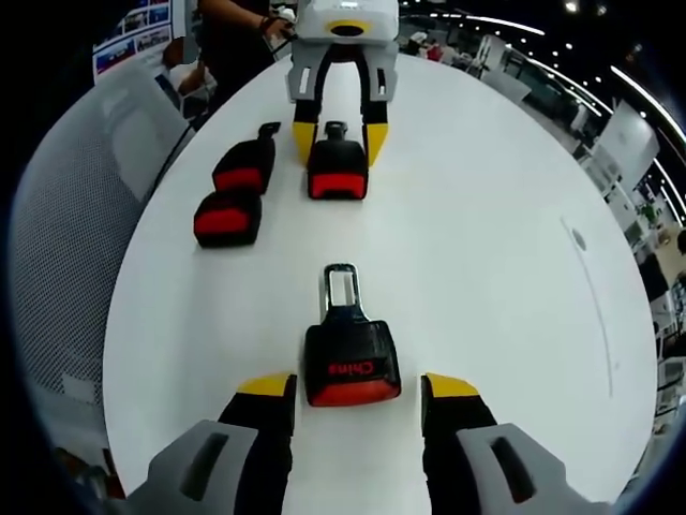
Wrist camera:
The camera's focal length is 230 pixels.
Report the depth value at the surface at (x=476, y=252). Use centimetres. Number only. 18.7
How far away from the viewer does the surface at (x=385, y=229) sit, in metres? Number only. 0.188
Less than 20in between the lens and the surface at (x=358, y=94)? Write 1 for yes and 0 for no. 1
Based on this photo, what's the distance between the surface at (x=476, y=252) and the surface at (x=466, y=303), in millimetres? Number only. 54
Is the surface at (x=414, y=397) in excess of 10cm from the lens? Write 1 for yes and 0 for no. 1
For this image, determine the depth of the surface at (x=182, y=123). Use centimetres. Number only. 23.2
